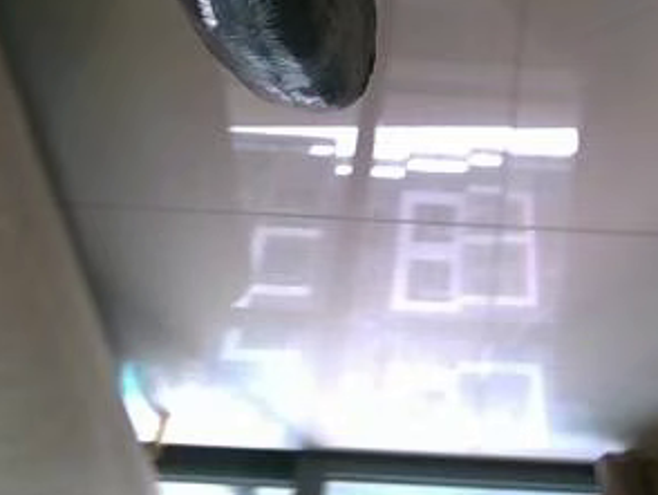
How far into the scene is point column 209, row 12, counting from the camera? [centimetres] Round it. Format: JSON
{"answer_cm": 8}

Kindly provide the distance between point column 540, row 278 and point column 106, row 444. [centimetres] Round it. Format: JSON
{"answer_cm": 54}

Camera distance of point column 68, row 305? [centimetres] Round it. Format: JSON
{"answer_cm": 94}

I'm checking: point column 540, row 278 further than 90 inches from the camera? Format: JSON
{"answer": false}

